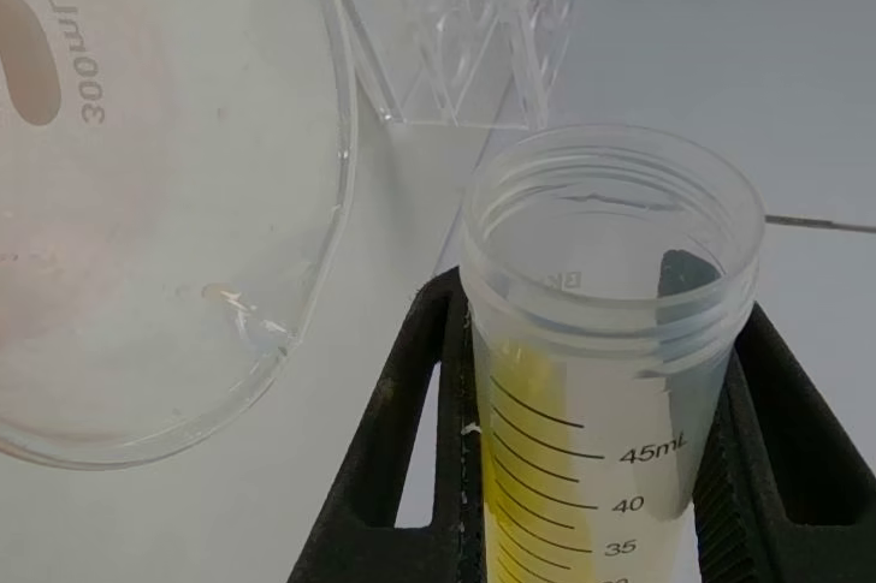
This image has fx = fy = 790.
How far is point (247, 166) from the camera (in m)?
0.266
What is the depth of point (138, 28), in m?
0.214
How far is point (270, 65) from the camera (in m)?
0.269
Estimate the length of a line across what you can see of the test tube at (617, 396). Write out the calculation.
Physical size: about 3.1 cm
Edges: (476, 391), (716, 400)
Size in the image = sqrt((716 - 476)^2 + (400 - 391)^2) = 240 px
